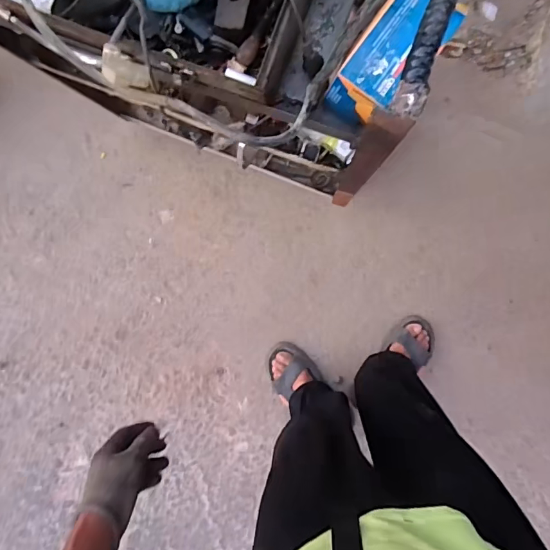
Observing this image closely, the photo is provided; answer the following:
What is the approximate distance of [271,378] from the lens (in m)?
1.292

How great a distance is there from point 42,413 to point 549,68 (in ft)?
5.620

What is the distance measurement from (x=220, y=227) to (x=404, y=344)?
0.590 meters

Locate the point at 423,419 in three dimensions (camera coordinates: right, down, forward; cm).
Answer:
(29.1, 27.5, 94.3)

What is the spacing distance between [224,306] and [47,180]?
25.81 inches

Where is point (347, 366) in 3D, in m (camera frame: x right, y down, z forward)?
(0.193, 0.236, 1.264)

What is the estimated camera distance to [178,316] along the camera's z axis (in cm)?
132.7

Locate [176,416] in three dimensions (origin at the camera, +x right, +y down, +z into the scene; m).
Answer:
(-0.281, 0.390, 1.350)

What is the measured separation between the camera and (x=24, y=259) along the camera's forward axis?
135.4 cm

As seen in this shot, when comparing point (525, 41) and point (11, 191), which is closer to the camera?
point (525, 41)

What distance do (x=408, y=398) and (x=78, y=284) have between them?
37.87 inches

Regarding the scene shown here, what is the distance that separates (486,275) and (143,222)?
3.170ft

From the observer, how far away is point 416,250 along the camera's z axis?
1.250 meters

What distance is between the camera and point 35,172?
1.329m

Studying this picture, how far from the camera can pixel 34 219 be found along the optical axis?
134.6cm

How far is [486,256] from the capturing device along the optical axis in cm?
124.3

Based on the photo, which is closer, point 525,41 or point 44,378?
point 525,41

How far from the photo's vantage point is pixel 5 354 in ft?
4.508

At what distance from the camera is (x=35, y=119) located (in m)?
1.303

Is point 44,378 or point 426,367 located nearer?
point 426,367

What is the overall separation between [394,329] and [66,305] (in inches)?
37.20
